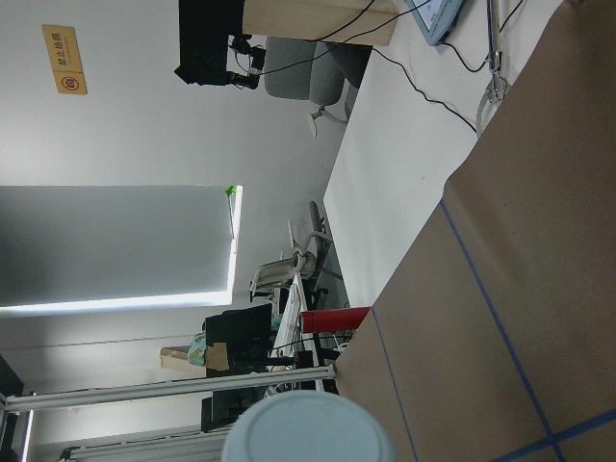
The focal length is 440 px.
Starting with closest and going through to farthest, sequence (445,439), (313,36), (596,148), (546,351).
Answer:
(596,148), (546,351), (445,439), (313,36)

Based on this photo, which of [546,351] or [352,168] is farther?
[352,168]

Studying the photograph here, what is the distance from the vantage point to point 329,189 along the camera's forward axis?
1.73 metres

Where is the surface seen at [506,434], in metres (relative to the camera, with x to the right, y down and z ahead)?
(0.283, 0.294, 0.637)

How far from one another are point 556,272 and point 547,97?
216mm

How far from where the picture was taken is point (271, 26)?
1.11m

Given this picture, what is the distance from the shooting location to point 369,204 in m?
1.36

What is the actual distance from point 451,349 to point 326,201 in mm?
1073

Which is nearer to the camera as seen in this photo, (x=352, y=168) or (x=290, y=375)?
(x=290, y=375)

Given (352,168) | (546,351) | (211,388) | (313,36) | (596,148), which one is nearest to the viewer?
(596,148)

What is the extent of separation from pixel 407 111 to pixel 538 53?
56.2cm

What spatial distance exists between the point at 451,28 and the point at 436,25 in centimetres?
3.2

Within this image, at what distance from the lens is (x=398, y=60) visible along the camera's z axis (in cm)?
114.7

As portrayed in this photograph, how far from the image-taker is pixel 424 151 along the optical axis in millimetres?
1036

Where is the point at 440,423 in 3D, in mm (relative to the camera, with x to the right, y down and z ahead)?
(238, 353, 807)

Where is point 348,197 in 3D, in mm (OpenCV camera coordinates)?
(137, -109, 1531)

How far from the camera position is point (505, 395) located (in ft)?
2.09

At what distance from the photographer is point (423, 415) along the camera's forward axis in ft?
2.85

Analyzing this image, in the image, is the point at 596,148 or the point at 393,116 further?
the point at 393,116

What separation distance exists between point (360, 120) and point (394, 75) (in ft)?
0.81

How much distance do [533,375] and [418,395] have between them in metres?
0.34

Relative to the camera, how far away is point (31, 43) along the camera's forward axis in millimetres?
2325

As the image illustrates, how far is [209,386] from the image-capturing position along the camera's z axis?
1.29 meters
